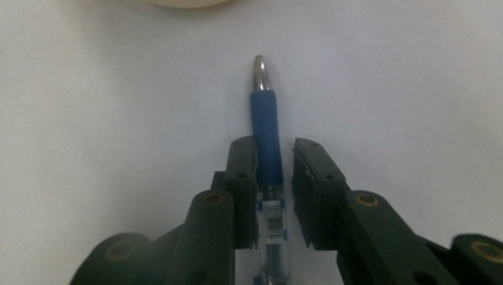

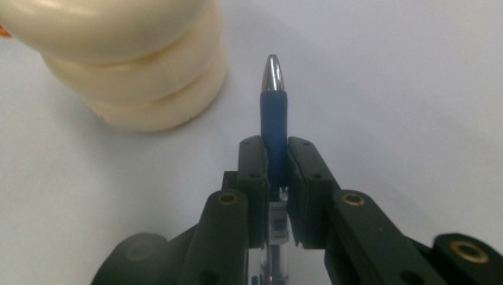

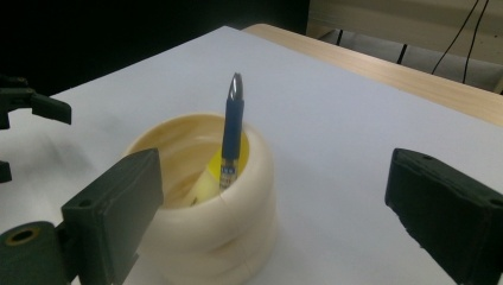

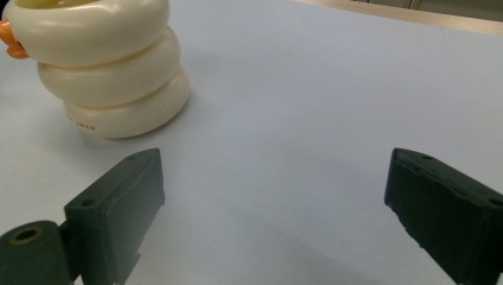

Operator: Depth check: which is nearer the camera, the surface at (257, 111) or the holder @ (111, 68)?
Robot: The holder @ (111, 68)
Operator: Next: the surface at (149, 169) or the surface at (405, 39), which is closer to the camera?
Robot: The surface at (149, 169)
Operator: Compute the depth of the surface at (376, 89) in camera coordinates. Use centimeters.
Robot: 23.2 cm
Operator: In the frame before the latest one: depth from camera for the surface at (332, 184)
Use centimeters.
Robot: 24.6 cm
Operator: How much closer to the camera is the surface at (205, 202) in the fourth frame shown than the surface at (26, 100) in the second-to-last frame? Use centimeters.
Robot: 9.9 cm
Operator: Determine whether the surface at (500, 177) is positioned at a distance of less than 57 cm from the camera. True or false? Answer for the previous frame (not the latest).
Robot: True
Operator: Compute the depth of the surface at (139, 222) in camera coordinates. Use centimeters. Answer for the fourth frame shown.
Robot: 7.6 cm
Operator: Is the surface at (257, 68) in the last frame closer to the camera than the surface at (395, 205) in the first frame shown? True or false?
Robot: False
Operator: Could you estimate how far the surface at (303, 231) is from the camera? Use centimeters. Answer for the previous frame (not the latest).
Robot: 21.6 cm
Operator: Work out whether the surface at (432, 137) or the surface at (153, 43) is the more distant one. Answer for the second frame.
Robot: The surface at (432, 137)
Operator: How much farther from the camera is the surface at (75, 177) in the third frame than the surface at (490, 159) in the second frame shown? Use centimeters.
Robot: 12.0 cm
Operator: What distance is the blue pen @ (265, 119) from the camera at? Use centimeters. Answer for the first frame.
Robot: 9.3 cm
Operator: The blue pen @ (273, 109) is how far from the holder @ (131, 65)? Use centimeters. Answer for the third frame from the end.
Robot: 7.8 cm
